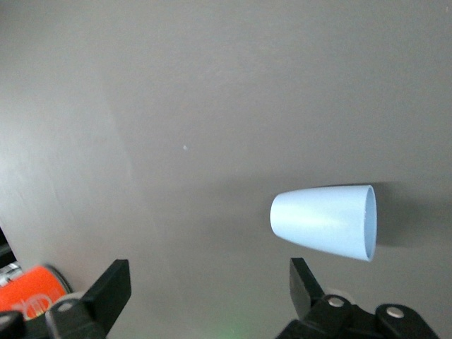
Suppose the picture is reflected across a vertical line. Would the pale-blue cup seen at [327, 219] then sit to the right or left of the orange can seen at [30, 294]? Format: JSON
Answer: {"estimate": "left"}
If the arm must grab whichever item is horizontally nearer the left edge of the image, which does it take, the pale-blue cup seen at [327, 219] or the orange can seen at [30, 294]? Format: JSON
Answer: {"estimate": "the orange can"}
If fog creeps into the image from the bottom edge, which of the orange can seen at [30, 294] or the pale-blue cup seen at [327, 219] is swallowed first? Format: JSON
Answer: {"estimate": "the orange can"}
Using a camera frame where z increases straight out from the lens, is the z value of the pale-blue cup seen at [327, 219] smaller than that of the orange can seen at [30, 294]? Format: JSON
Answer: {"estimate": "yes"}
